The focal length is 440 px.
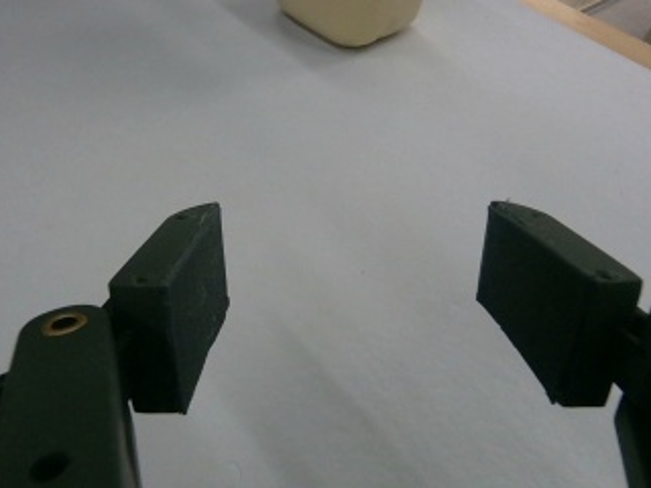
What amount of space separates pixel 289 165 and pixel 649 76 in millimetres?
292

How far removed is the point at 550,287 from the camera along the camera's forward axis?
0.276 feet

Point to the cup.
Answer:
(350,19)

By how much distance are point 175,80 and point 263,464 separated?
0.207 meters

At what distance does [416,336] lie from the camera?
17.1cm

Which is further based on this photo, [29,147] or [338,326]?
[29,147]

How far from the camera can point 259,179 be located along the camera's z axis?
21.1cm

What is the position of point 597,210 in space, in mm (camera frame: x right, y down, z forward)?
(141, -17, 229)

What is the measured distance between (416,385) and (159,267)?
113mm

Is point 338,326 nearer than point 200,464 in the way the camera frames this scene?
No

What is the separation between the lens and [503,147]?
25.1 cm

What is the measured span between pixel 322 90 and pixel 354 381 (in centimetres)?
17.5

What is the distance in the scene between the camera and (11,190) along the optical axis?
0.189 metres

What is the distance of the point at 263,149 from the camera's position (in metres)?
0.224

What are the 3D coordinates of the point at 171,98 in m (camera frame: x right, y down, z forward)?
(-0.084, -0.079, 0.240)

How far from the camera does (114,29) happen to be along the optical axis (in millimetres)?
273

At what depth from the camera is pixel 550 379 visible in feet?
0.280

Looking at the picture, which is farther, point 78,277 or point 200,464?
point 78,277
